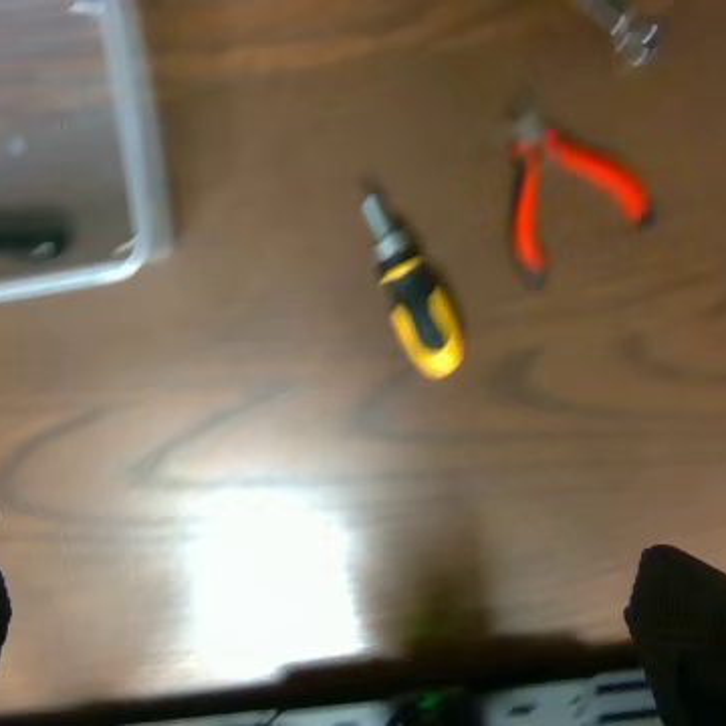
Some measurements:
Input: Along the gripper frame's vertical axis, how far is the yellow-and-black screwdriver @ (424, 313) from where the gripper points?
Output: 0.059 m down.
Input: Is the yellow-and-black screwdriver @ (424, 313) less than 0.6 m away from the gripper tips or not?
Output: Yes.
